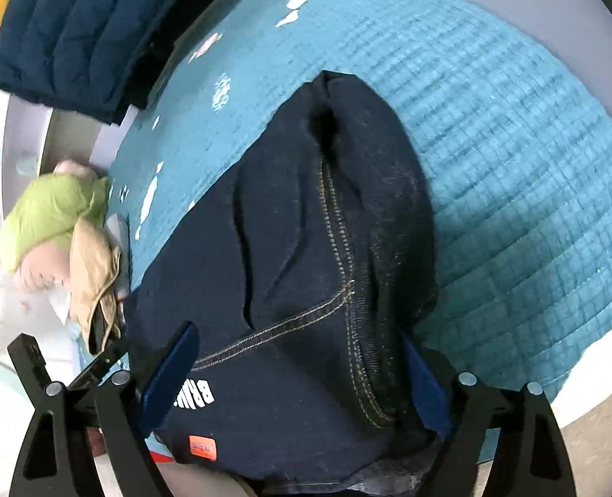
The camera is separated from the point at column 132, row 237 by 55cm.
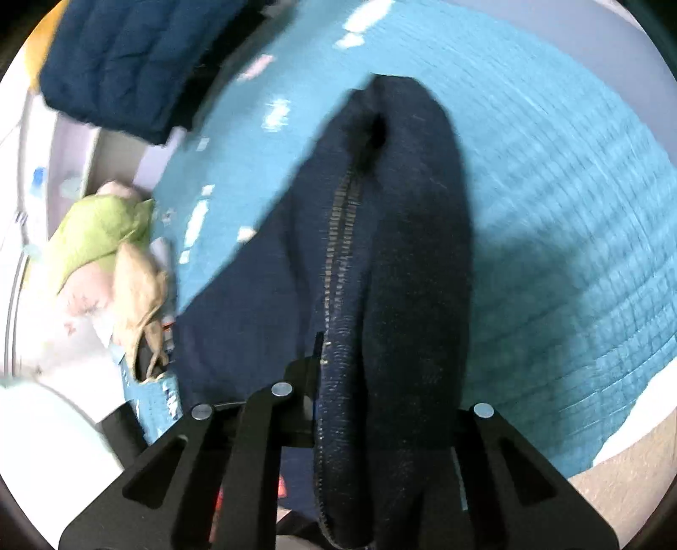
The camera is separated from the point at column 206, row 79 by 56cm.
